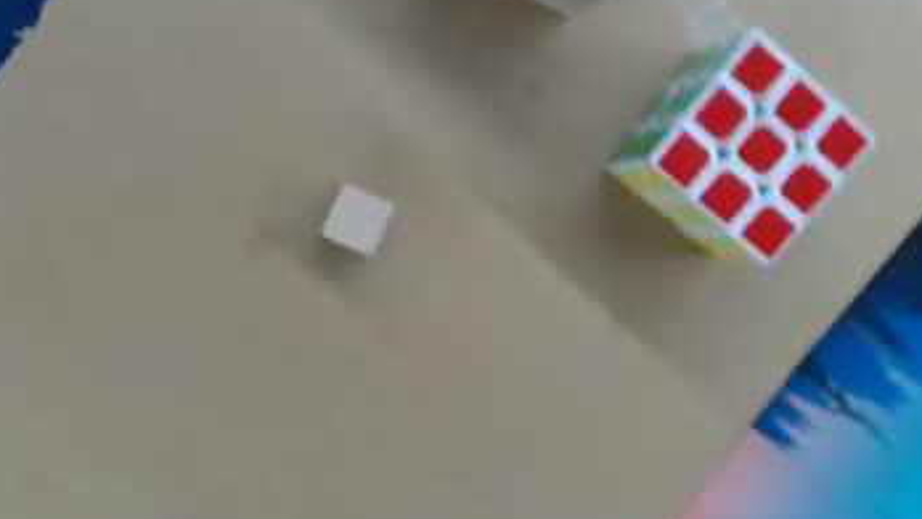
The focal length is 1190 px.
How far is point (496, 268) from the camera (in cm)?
43.6
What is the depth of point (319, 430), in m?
0.436
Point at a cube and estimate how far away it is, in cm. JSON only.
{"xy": [748, 144], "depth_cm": 38.5}
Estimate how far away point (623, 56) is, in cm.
43.2
